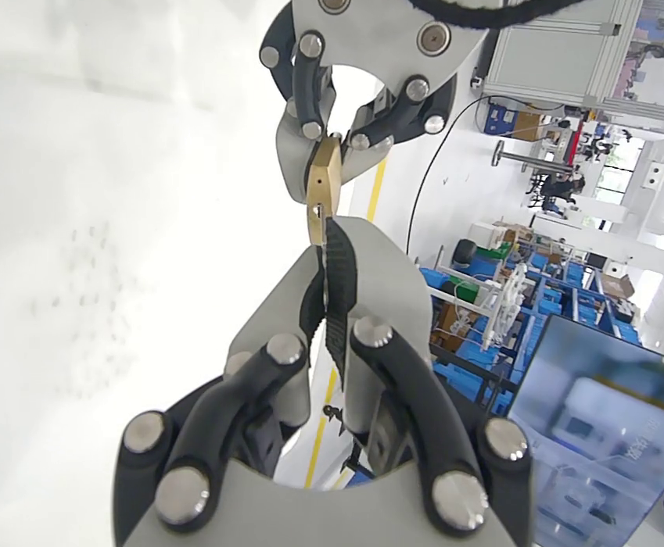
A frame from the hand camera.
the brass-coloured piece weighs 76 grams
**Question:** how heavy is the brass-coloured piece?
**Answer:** 76 grams

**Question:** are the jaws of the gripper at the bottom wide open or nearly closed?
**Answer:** nearly closed

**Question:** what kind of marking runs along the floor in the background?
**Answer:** there's a straight yellow line on the floor.

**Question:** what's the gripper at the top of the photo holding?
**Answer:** it's holding a small brass-coloured metal piece.

**Question:** For this image, determine the depth of pixel x=395, y=104. [cm]
**Answer:** around 15.1 centimetres

**Question:** I'm checking: pixel x=539, y=120 further than 300 centimetres from the camera?
**Answer:** yep

**Question:** Find the distance between the lock seen at x=322, y=181 and the camera. [cm]
**Answer:** around 17.0 centimetres

